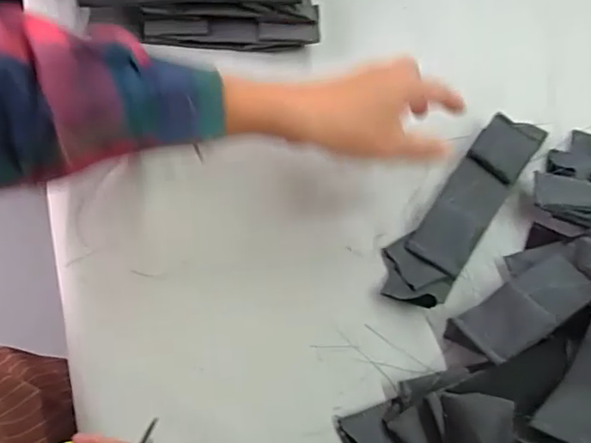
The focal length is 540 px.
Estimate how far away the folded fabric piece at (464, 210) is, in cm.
43.3
